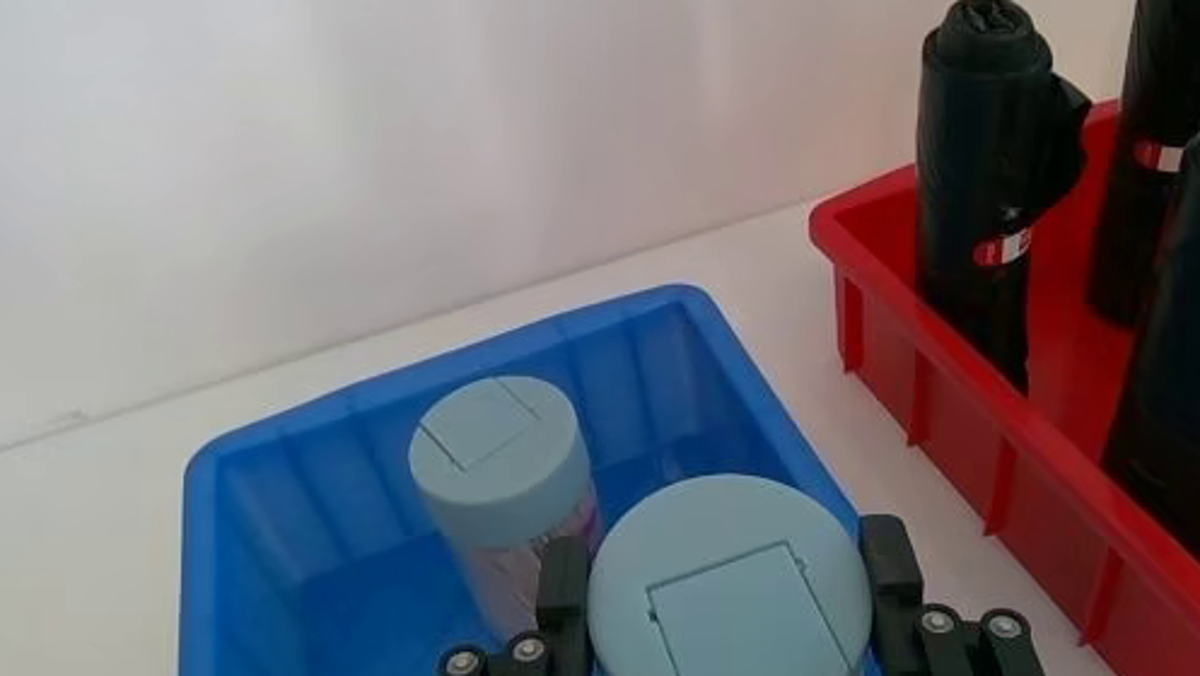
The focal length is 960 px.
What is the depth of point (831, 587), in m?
0.165
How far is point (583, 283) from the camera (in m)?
0.458
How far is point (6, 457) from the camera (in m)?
0.394
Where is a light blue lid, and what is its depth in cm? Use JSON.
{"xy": [730, 614], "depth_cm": 16.4}
